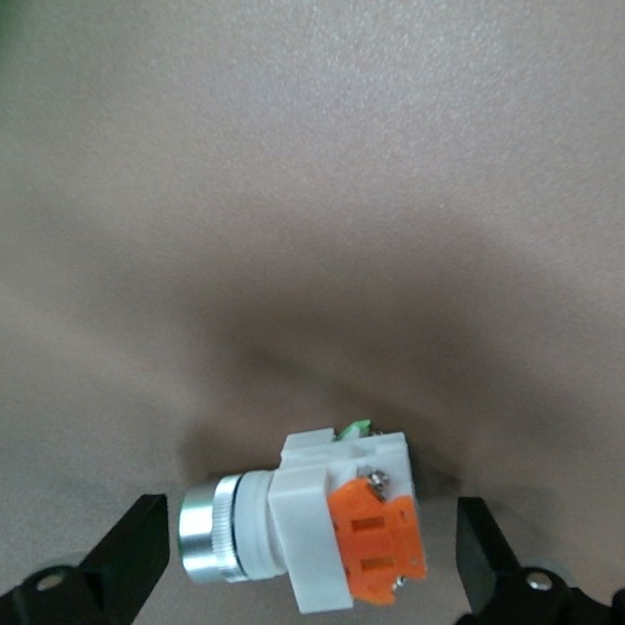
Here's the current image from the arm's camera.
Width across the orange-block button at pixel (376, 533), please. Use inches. approx. 0.8 inches
